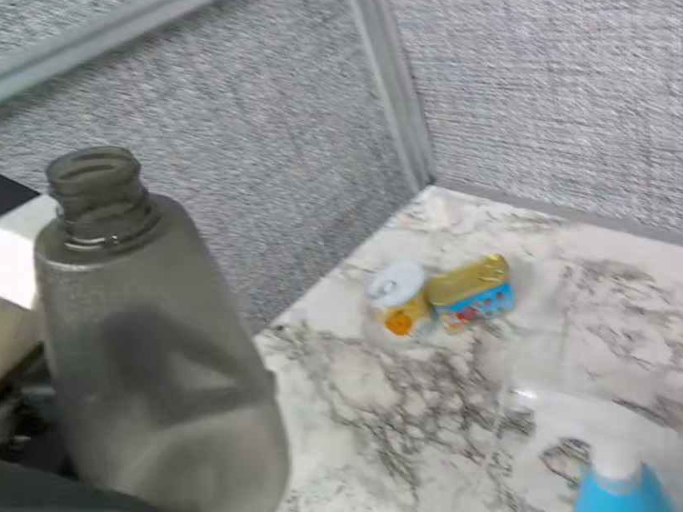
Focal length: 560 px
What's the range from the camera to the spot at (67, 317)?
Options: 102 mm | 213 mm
213 mm
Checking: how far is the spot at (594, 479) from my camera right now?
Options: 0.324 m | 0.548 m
0.324 m
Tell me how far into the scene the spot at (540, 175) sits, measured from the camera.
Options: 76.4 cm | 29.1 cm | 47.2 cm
76.4 cm
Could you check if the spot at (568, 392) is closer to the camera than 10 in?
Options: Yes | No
No
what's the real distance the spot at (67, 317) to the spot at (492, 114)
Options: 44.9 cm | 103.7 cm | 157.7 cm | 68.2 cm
68.2 cm
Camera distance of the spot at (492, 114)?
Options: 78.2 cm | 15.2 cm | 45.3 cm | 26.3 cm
78.2 cm
